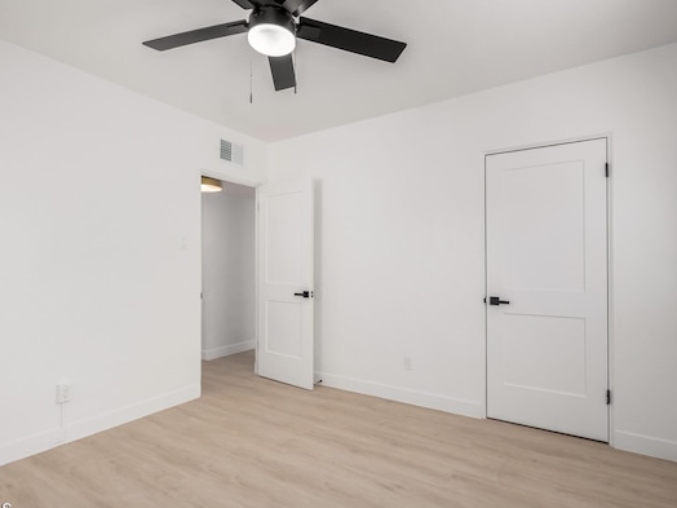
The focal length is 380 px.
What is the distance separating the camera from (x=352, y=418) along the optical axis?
3.18 meters

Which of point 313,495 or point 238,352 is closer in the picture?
point 313,495

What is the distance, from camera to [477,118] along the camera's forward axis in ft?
10.7

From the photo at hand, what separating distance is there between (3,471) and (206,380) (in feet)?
6.49

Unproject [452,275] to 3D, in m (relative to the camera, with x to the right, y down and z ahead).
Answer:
(1.00, 0.19, 3.35)

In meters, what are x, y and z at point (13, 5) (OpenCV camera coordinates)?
(-1.82, -1.39, 2.13)

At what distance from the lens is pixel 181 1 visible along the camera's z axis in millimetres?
2092

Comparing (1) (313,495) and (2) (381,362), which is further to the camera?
(2) (381,362)

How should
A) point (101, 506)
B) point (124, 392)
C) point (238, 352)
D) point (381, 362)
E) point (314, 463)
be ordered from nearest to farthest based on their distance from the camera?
point (101, 506), point (314, 463), point (124, 392), point (381, 362), point (238, 352)

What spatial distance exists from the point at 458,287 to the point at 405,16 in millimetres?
2095

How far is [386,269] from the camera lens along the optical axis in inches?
146

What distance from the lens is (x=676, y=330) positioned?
8.21 ft

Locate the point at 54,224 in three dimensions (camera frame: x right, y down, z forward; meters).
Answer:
(-2.01, -0.21, 2.68)

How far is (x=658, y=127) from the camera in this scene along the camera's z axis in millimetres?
2602

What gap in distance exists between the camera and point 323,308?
4.11 meters

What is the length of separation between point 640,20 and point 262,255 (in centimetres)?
363

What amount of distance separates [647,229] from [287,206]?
308 cm

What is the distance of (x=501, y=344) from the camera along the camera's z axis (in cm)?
313

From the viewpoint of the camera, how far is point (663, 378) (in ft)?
8.34

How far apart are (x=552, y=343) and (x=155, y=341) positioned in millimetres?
3270

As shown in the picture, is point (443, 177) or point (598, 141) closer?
point (598, 141)

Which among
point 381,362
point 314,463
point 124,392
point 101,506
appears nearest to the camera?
point 101,506

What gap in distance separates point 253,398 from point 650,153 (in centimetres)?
370
